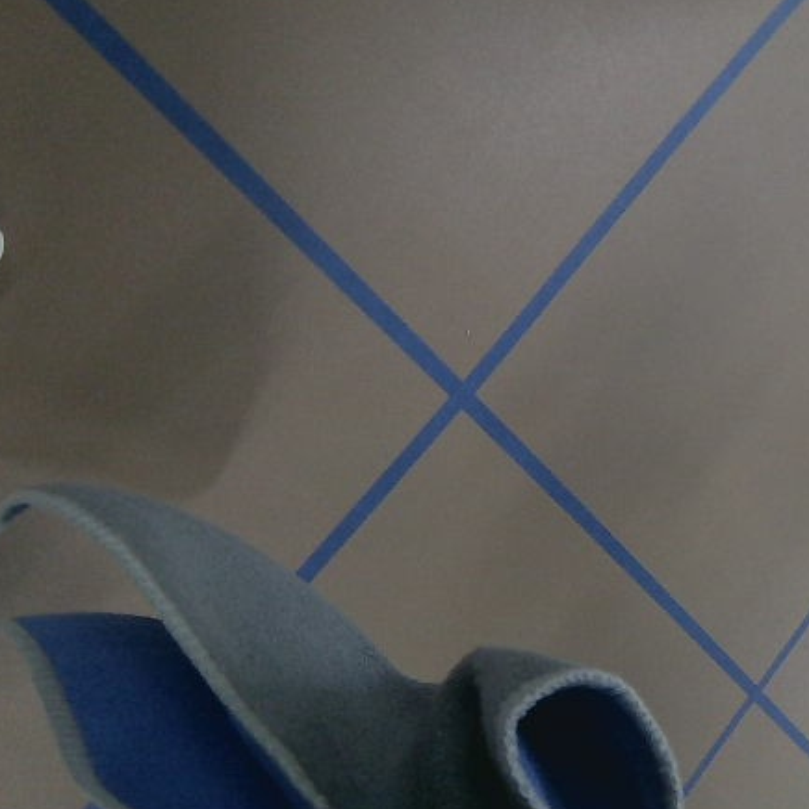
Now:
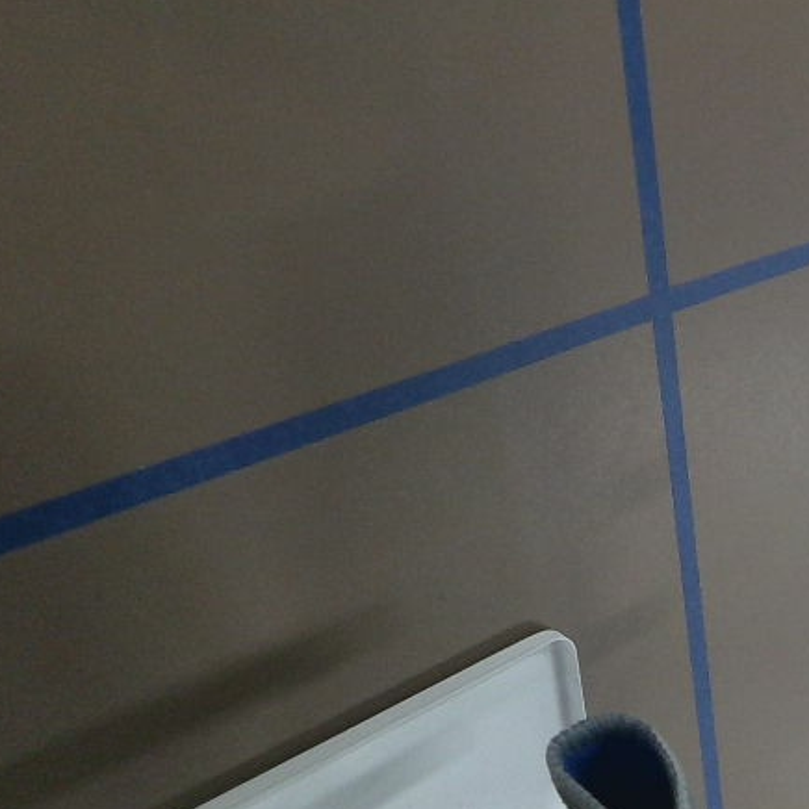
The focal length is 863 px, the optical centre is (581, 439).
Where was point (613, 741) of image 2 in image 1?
moved
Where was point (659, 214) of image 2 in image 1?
out of view
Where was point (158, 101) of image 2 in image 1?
out of view
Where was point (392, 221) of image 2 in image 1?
out of view
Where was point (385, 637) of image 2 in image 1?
out of view
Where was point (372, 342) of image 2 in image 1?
out of view
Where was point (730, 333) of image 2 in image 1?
out of view
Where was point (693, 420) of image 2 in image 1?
out of view
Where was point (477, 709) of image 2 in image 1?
out of view
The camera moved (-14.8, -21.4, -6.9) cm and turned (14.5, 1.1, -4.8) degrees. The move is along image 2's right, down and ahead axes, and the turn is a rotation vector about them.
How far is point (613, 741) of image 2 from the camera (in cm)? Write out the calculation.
Match in image 1: it moved, so can't triangulate
Depth ≈ 19.1 cm
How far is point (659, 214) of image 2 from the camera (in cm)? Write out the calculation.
Match in image 1: out of view, so can't triangulate
Depth ≈ 33.0 cm
